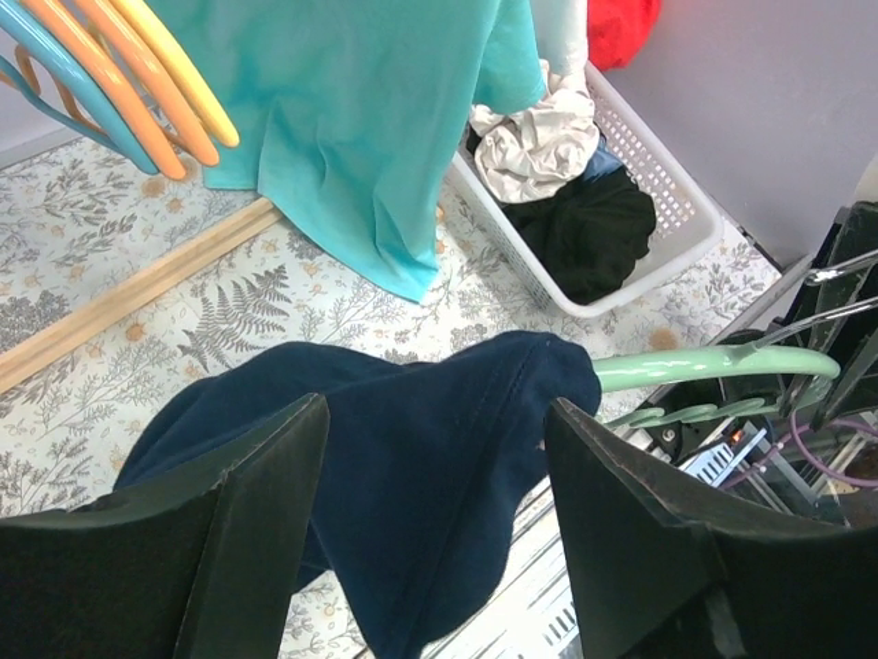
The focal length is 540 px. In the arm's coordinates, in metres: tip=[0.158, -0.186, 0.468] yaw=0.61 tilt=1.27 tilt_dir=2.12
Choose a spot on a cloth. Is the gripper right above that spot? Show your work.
Cloth: at (434, 459)
Going straight down, the gripper lands at: (422, 414)
Offset right in the image ≈ 0.004 m
Offset up in the image ≈ -0.012 m
Image right, in the arm's axes = (cos(yaw), sin(yaw)) = (cos(0.61), sin(0.61)) = (0.820, 0.573)
Image up, in the arm's axes = (-sin(yaw), cos(yaw)) = (-0.573, 0.820)
Move = offset right × image right + offset up × image up = 0.004 × (0.820, 0.573) + (-0.012) × (-0.573, 0.820) = (0.010, -0.008) m
New position = tip + move = (0.158, -0.186) + (0.010, -0.008) = (0.168, -0.194) m
Length of the move = √(0.010² + (-0.008)²) = 0.013 m
Lined up (within 0.02 m)? 0.013 < 0.02, so yes
